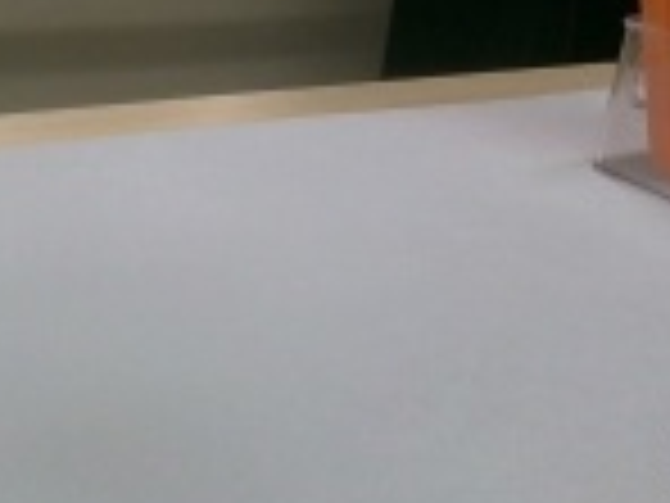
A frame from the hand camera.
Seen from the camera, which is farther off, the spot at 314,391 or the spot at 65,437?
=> the spot at 314,391
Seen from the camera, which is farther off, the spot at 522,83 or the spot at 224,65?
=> the spot at 224,65
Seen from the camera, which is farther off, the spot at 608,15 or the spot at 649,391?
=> the spot at 608,15
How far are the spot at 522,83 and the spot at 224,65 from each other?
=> 114.8 centimetres
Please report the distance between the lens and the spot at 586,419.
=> 31.3 centimetres
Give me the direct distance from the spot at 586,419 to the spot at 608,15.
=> 139.9 centimetres
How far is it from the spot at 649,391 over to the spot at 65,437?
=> 18.4 centimetres
